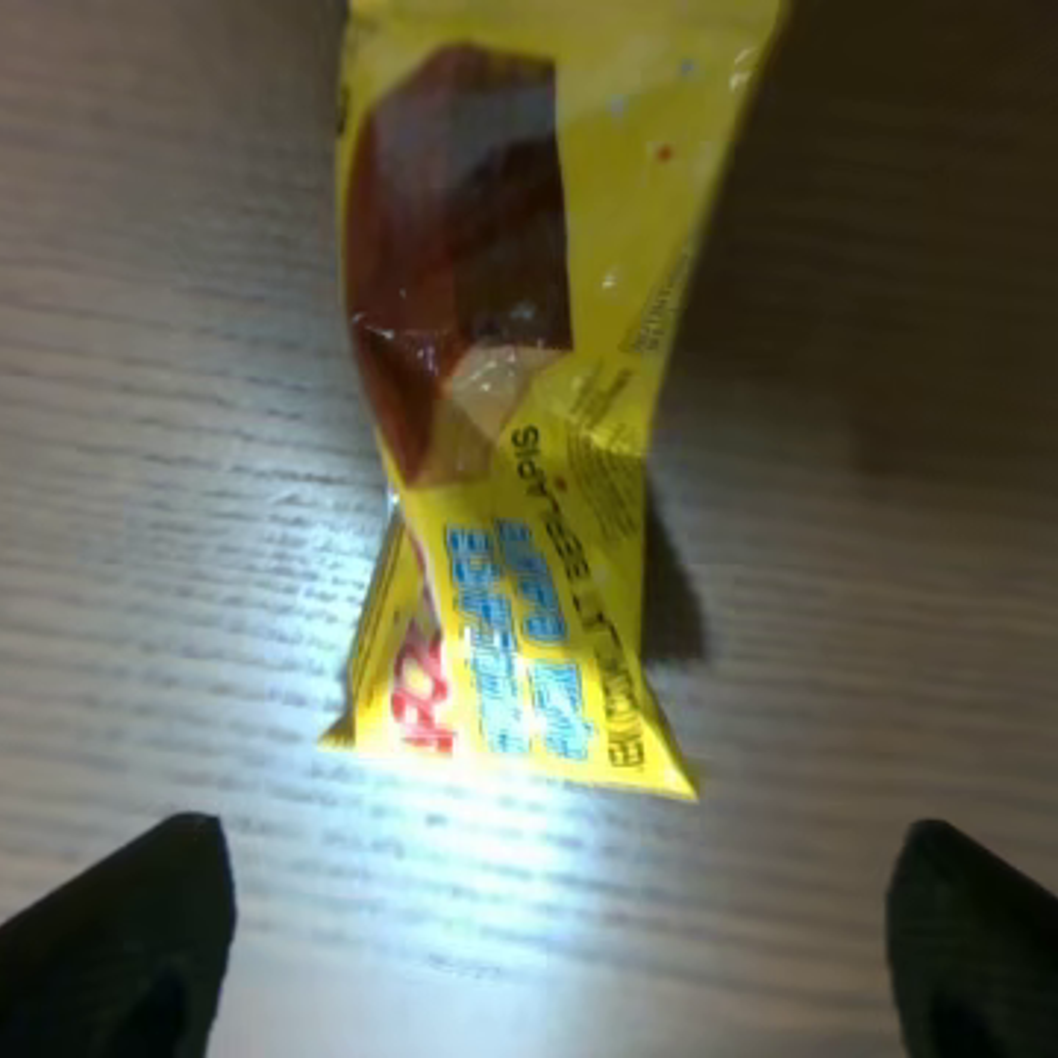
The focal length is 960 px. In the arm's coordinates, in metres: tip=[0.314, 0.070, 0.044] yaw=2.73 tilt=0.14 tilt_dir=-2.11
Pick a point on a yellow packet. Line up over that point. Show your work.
Yellow packet: at (542, 113)
Going straight down, the gripper lands at: (545, 733)
Error right in the picture: about -0.001 m
Error up in the picture: about 0.073 m
Picture right, in the arm's axes = (cos(yaw), sin(yaw)) = (cos(2.73), sin(2.73)) = (-0.916, 0.400)
Picture up, in the arm's axes = (-sin(yaw), cos(yaw)) = (-0.400, -0.916)
Move = error right * picture right + error up * picture up = -0.001 * (-0.916, 0.400) + 0.073 * (-0.400, -0.916) = (-0.028, -0.067) m
Goal = tip + move = (0.314, 0.070) + (-0.028, -0.067) = (0.286, 0.003) m
Length of the move = sqrt((-0.028)^2 + (-0.067)^2) = 0.073 m
Lined up before the move (within 0.02 m)? 0.073 >= 0.02, so no
